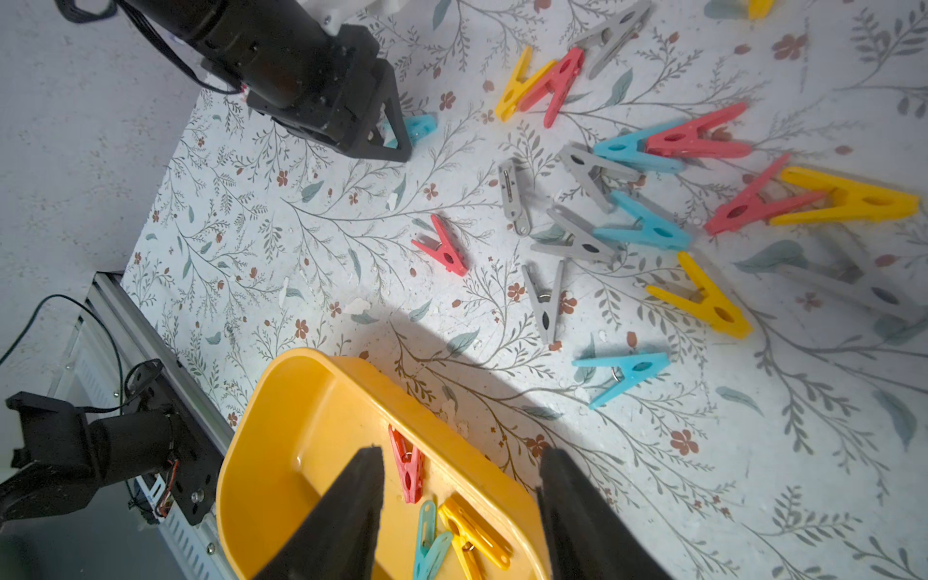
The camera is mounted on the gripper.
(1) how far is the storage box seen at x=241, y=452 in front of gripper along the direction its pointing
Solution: About 113 mm.
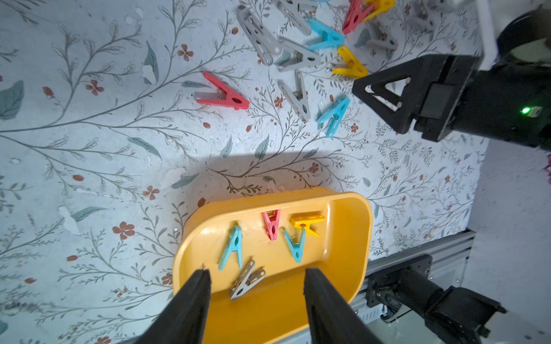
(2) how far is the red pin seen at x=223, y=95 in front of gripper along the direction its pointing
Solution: About 165 mm.
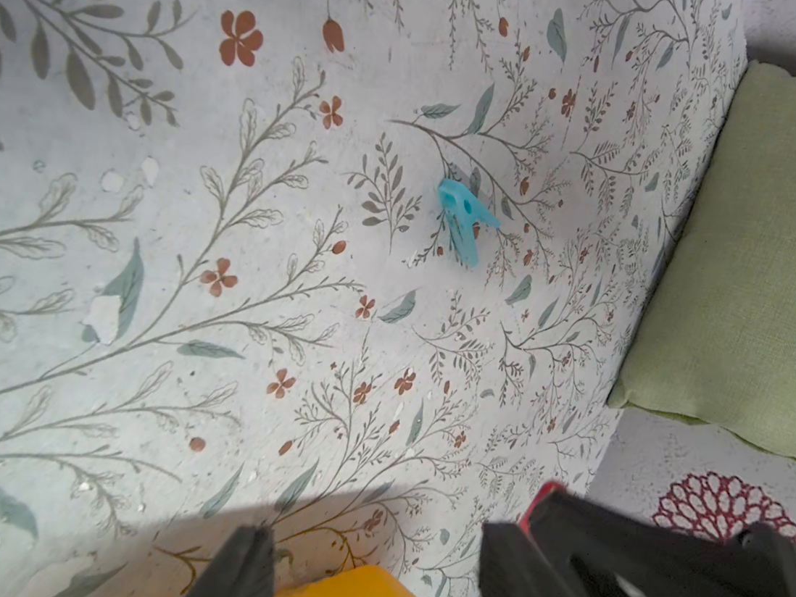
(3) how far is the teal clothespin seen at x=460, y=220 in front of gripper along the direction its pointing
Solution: About 188 mm.
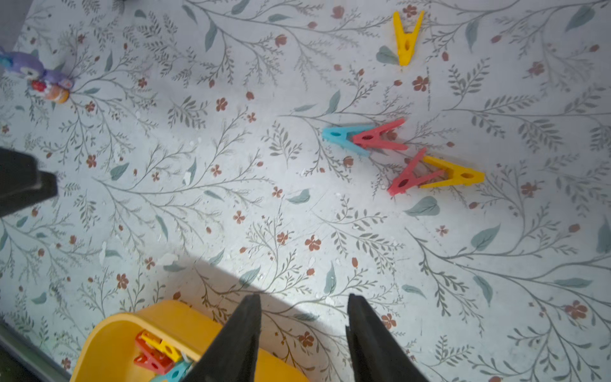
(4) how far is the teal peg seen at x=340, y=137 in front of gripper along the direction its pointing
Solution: About 168 mm.
